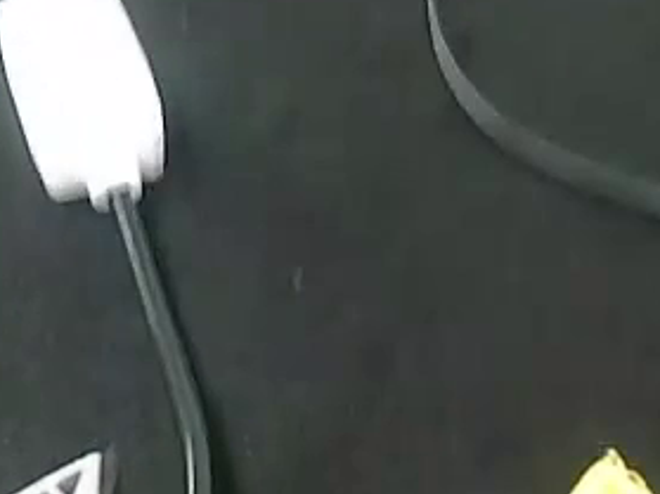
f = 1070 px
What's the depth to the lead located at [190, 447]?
Roughly 200 mm
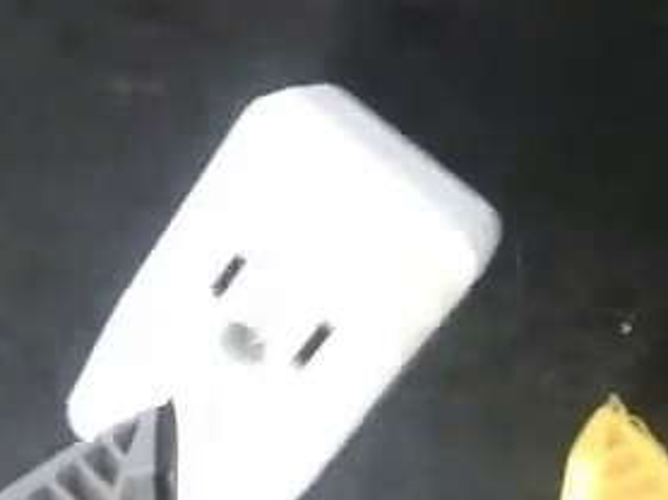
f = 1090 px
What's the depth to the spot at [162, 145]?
Roughly 144 mm
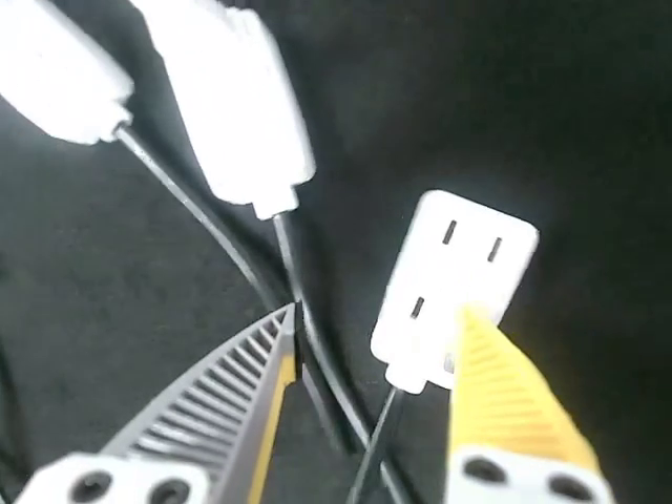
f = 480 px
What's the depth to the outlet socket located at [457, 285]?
Roughly 126 mm
